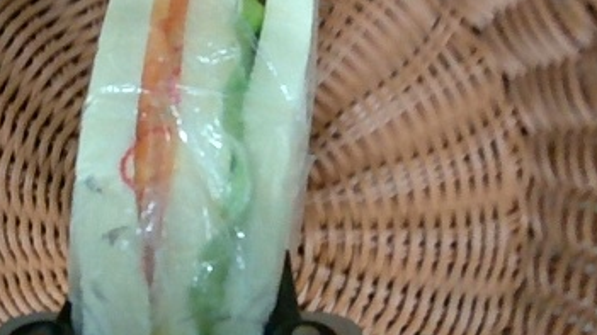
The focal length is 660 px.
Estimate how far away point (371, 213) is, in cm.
21.2
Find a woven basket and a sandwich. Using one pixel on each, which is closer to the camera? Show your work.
Woven basket: pixel (526, 194), depth ~ 20.8 cm
Sandwich: pixel (196, 113), depth ~ 13.8 cm
Comparison: 13.8 < 20.8
Answer: sandwich
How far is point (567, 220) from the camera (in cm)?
19.6
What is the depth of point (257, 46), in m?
0.148
